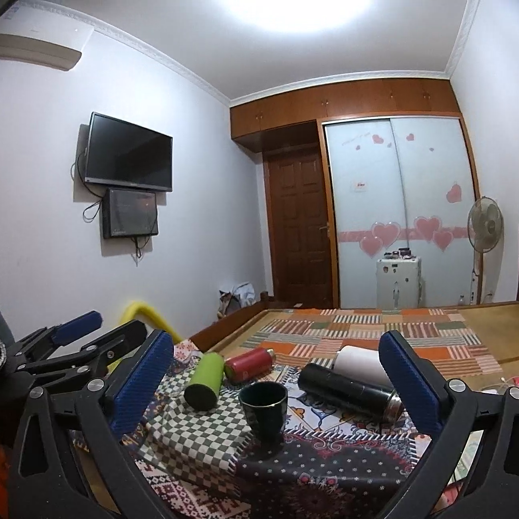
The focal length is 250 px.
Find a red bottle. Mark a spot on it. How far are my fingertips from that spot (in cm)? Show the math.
Where the fingertips would meet: at (276, 333), depth ≈ 12.9 cm
Red bottle: at (254, 363), depth ≈ 53.8 cm
Forward = object depth - fingertip depth = 53.8 - 12.9 = 40.9 cm
Right of the fingertips ≈ -4.8 cm
Down from the fingertips ≈ 19.0 cm
Total distance = √(forward² + right² + down²) = √(40.9² + (-4.8)² + 19.0²) = 45.4 cm
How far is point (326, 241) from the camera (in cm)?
297.1
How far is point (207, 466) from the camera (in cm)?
27.7
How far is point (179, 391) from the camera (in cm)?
47.2
